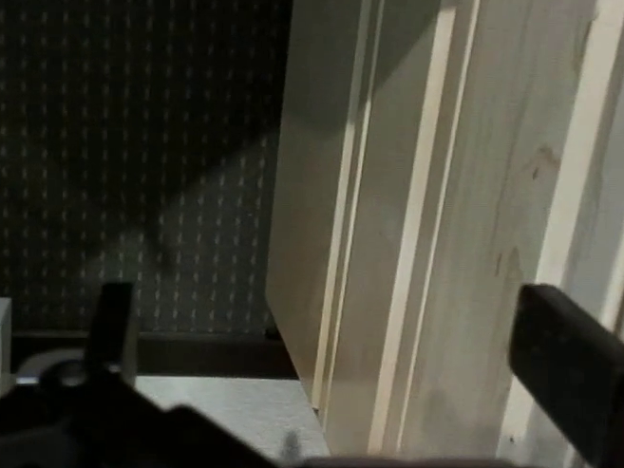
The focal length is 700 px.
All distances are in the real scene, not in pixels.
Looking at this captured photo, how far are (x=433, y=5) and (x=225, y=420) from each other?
54.7 cm

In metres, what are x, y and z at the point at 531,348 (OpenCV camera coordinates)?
(0.047, 0.025, 0.164)

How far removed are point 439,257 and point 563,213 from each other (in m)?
0.11

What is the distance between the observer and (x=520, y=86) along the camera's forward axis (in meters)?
0.31

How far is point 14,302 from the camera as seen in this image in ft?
2.93

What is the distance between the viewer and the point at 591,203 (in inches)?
10.45

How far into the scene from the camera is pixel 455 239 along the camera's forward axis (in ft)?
1.20

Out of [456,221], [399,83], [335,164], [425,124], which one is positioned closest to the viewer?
[456,221]

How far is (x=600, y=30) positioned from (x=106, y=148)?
27.30 inches

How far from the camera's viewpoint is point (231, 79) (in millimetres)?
867

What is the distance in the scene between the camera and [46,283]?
35.22 inches

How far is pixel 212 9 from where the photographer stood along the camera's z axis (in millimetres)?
836

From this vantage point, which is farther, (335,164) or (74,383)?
(335,164)

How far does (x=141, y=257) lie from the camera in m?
0.91

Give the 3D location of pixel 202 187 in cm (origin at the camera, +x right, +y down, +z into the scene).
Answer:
(-14.3, -6.1, 90.2)

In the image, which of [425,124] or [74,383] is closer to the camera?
[74,383]

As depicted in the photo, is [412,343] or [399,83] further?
[399,83]

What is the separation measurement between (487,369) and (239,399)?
1.815 ft

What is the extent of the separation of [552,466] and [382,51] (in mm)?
294

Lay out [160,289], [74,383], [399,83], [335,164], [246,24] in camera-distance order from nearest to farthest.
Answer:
[74,383]
[399,83]
[335,164]
[246,24]
[160,289]

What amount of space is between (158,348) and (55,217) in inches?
8.74

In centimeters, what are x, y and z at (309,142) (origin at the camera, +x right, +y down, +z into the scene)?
(-0.4, -8.7, 67.0)

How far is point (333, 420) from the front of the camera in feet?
1.77
